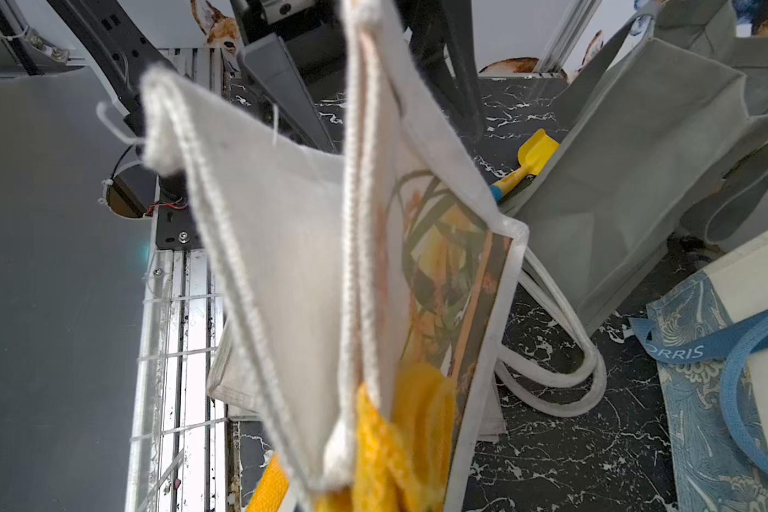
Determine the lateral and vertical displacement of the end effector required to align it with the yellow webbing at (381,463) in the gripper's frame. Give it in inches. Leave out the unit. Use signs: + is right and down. [0.1, -1.2]
